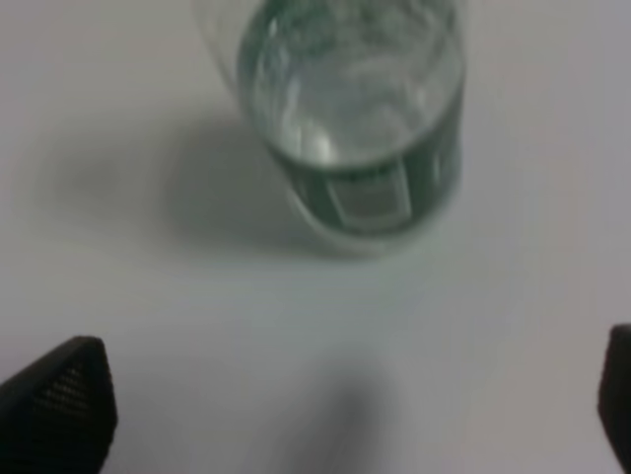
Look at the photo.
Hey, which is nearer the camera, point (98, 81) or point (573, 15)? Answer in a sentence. Point (573, 15) sits closer.
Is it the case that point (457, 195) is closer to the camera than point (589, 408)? No
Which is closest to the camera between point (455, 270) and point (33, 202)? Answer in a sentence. It looks like point (455, 270) is nearer.
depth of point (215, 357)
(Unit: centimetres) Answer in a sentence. It's roughly 19.0 centimeters from the lens.
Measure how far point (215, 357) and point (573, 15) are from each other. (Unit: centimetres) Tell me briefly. Approximately 17.0 centimeters.
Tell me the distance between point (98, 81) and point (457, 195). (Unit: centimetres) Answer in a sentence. I'd say 15.1 centimeters.
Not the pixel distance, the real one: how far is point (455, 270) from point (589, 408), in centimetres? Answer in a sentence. They're about 5.2 centimeters apart.
